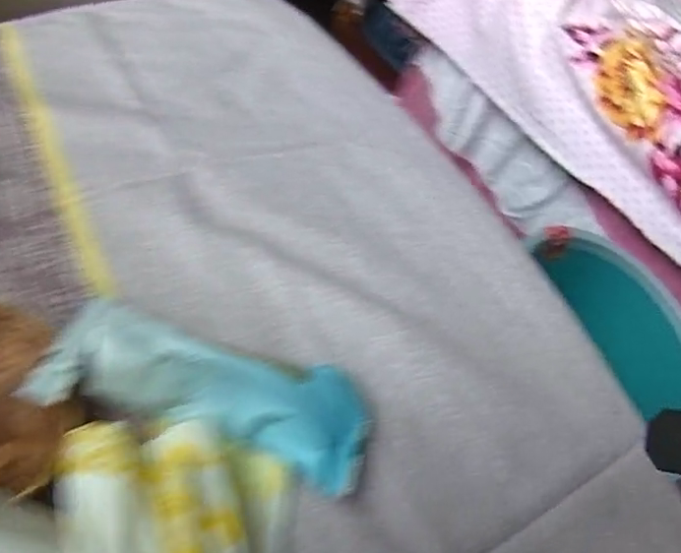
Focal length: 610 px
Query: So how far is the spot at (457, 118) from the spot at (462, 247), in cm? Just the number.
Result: 44.3
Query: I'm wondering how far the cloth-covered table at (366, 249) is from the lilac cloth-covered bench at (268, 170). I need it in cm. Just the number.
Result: 7.7
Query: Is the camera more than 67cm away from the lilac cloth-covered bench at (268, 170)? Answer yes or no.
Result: No.
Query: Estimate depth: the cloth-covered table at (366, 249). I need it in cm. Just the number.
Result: 34.0
